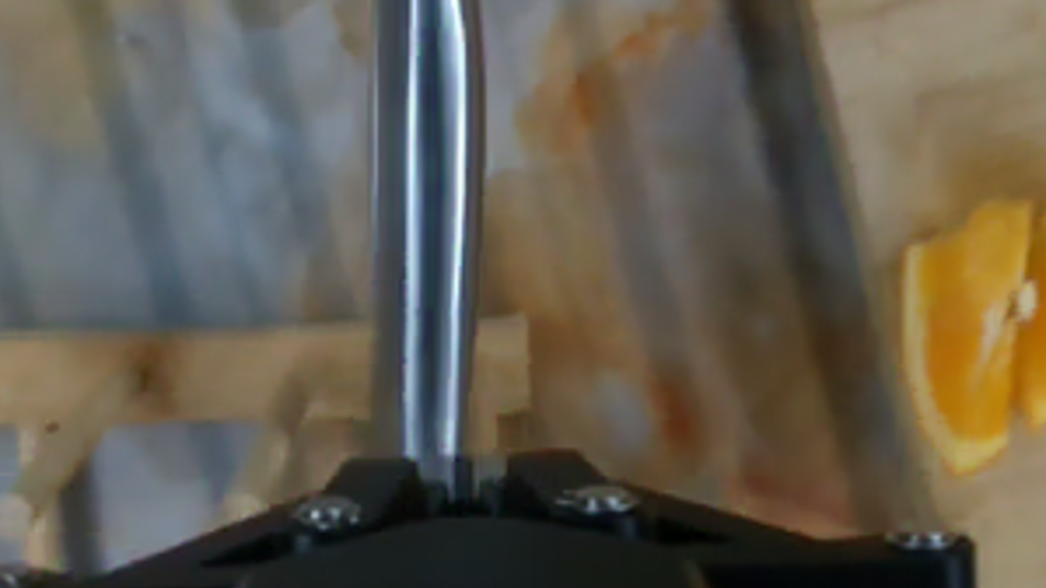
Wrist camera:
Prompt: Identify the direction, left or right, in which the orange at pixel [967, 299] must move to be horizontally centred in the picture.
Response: Left

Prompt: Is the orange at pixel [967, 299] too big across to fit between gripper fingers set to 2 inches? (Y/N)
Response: N

